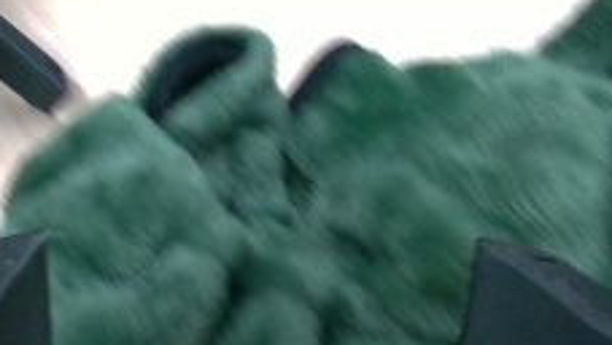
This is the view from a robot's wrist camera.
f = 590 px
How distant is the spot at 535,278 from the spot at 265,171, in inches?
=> 4.2in
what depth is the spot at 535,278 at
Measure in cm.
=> 8.8cm
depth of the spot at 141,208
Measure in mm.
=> 142mm
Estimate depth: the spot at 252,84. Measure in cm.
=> 18.4cm
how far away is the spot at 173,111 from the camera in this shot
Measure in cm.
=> 17.6cm
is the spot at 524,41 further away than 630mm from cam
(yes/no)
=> no
